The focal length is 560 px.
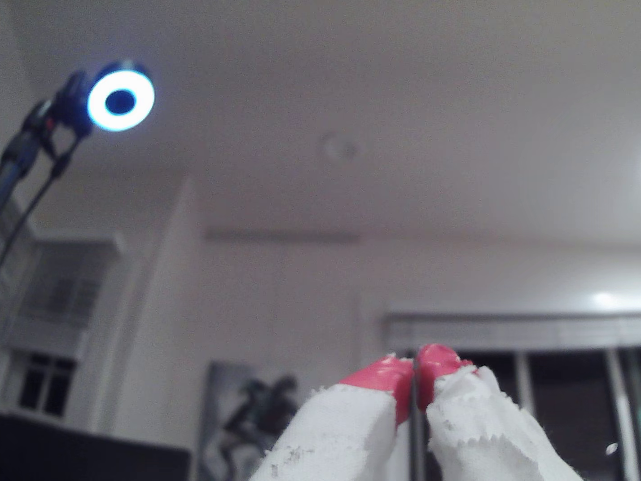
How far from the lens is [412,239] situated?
1.38 metres

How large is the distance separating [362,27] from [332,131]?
266 millimetres

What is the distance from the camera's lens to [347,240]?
1382 millimetres

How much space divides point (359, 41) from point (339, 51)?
45mm

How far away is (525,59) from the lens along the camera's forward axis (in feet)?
3.25

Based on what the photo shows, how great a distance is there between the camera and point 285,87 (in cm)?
111.7

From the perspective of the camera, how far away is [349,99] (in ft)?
3.68

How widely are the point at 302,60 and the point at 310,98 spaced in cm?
9.2

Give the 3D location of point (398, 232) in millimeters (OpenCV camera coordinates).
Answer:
(195, -20, 1380)

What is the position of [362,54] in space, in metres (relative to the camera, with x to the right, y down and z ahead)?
(0.077, -0.368, 1.039)

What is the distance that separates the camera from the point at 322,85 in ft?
3.62

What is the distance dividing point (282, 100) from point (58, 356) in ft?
2.29

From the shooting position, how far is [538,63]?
38.95 inches

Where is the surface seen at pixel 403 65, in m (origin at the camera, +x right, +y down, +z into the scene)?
(0.160, -0.349, 1.048)

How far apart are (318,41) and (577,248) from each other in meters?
0.84

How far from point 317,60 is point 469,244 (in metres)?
0.60

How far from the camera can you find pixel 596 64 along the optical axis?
96.2 centimetres

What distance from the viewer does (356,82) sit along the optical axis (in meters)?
1.09
